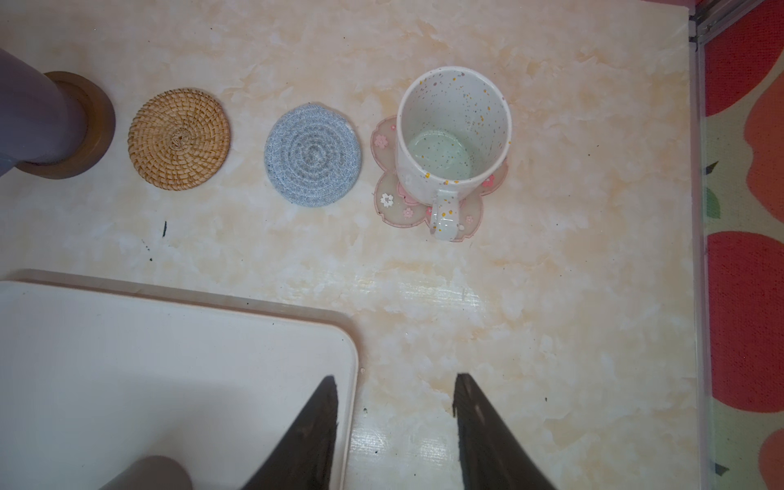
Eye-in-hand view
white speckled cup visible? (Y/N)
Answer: Y
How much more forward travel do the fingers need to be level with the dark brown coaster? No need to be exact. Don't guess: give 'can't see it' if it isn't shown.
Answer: 253 millimetres forward.
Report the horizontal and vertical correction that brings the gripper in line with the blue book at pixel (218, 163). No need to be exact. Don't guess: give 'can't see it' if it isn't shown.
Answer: can't see it
